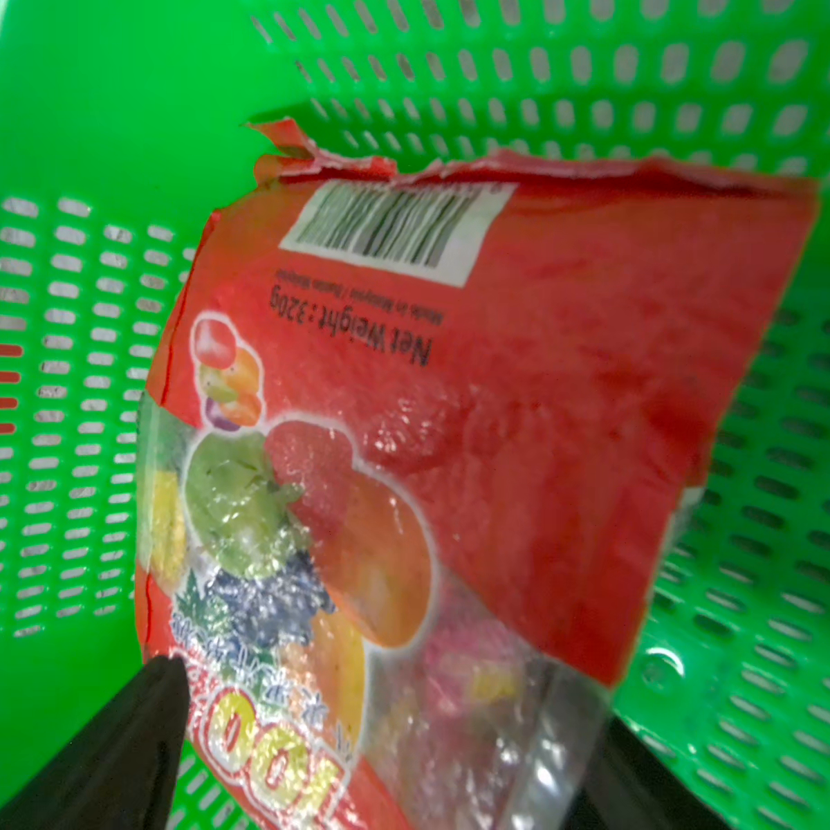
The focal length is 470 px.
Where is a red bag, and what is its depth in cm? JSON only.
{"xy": [455, 355], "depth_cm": 7.9}
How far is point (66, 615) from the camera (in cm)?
16.1
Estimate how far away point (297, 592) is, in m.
0.10
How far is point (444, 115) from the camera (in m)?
0.10
